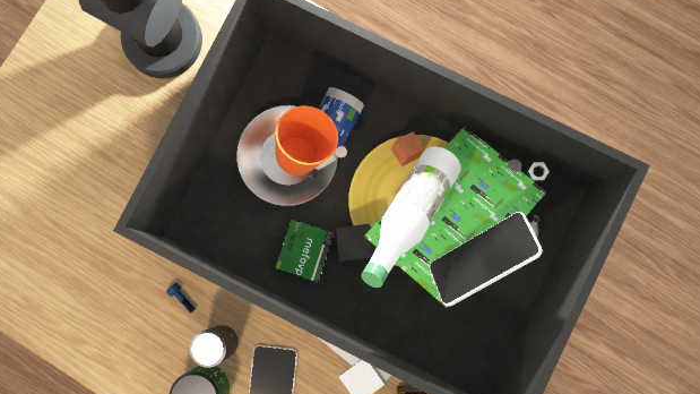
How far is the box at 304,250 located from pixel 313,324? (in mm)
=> 217 millimeters
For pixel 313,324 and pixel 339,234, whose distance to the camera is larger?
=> pixel 339,234
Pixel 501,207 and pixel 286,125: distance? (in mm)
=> 336 millimeters
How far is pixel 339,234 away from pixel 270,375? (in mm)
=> 251 millimeters
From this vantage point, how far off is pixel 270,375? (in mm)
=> 1206 millimeters
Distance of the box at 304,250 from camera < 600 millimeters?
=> no
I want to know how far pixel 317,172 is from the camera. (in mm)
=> 1189 millimeters
